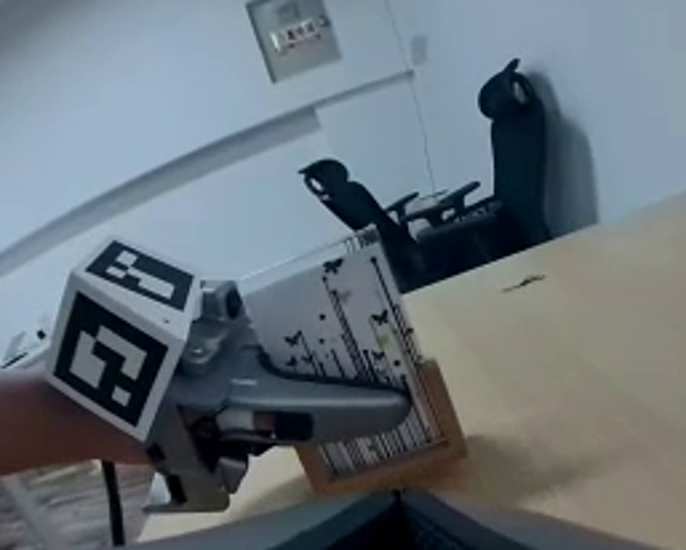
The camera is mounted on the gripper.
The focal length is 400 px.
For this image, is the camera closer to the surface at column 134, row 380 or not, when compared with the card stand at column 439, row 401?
Yep

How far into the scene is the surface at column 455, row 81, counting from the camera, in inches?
It's 70.1 inches away.

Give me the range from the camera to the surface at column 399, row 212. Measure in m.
Somewhere near 2.234 meters.

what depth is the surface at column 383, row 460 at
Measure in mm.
I'd estimate 218 millimeters.

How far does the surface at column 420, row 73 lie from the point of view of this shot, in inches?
The surface at column 420, row 73 sits about 85.3 inches away.

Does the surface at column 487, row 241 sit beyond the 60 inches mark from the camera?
Nope

